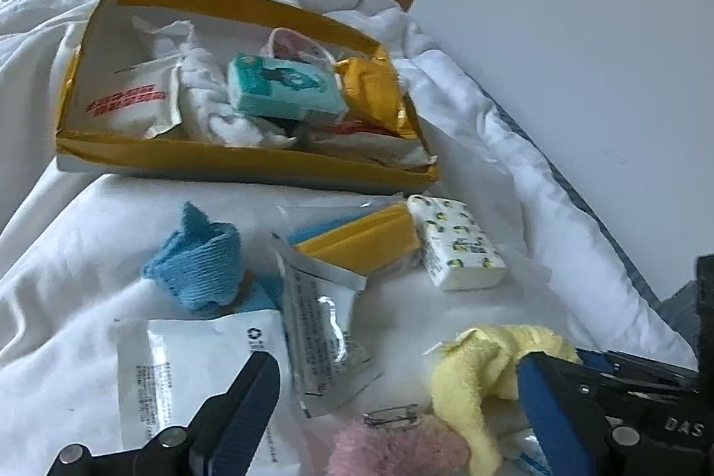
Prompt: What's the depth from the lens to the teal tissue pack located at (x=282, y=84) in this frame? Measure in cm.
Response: Roughly 21.8 centimeters from the viewpoint.

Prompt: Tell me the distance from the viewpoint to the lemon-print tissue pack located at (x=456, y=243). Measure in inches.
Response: 10.0 inches.

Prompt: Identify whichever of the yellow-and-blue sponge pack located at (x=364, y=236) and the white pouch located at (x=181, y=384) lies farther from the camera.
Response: It would be the yellow-and-blue sponge pack.

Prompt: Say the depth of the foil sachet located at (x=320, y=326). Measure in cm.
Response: 17.9 centimeters.

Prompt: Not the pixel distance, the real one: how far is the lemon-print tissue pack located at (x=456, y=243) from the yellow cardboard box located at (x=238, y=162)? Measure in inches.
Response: Roughly 5.8 inches in a straight line.

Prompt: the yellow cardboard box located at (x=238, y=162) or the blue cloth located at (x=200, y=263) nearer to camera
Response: The blue cloth is the nearer one.

